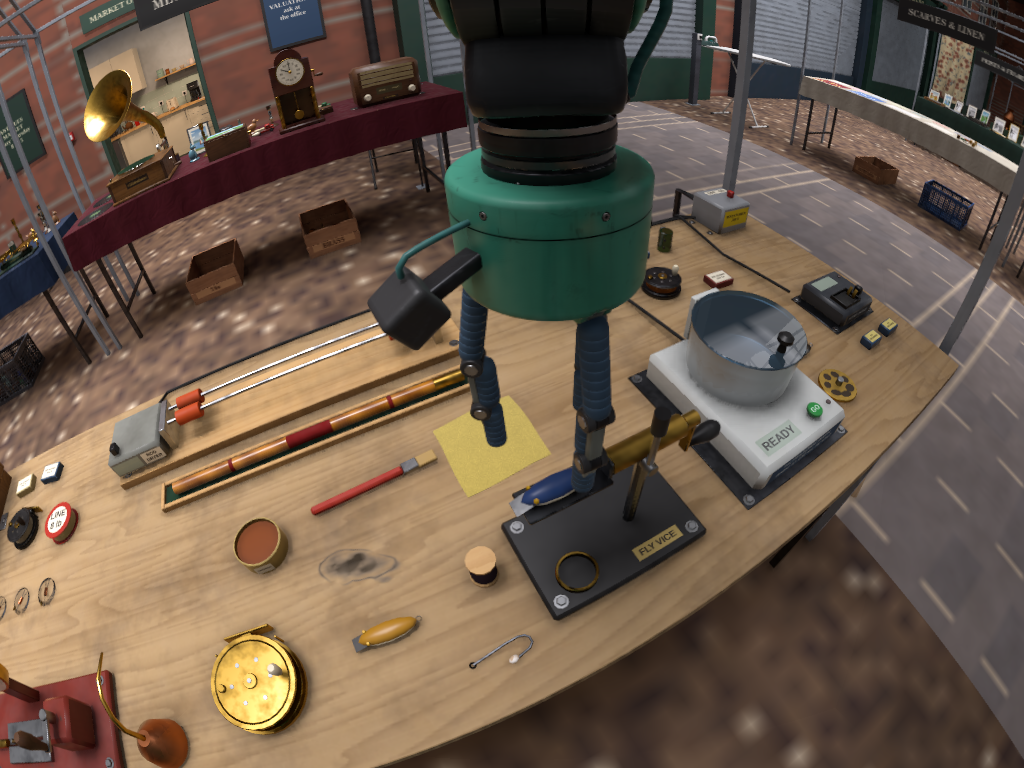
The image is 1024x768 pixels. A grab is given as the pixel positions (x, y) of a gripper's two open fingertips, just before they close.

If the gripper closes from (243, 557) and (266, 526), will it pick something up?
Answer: No

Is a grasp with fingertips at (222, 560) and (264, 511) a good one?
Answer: No

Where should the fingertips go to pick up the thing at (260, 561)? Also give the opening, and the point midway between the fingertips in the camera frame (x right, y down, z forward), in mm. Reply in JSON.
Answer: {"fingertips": [[240, 573], [286, 523]], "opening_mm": 88, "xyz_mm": [-306, 202, 512]}

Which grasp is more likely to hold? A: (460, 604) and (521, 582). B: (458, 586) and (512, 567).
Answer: B

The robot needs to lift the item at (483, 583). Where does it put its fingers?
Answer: [[460, 578], [506, 564]]

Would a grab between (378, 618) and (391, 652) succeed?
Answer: Yes

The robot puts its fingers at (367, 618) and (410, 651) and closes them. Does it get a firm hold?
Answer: Yes

